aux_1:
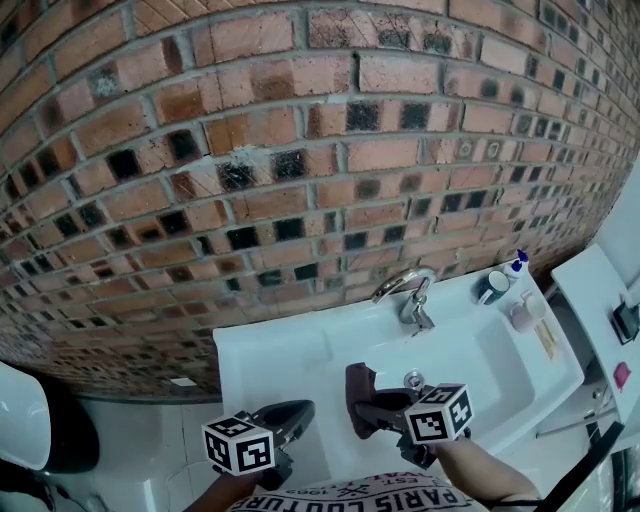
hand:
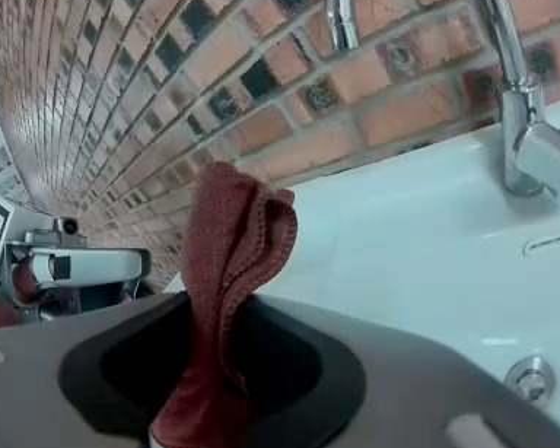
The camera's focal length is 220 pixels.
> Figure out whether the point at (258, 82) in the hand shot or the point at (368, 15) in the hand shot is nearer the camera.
The point at (368, 15) in the hand shot
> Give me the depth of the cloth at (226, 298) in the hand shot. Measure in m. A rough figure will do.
0.10 m
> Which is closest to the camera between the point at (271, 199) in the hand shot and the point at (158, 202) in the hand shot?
The point at (271, 199) in the hand shot
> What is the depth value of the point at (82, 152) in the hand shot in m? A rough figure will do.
0.56 m
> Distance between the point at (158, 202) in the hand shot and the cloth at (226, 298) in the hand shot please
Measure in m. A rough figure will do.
0.58 m
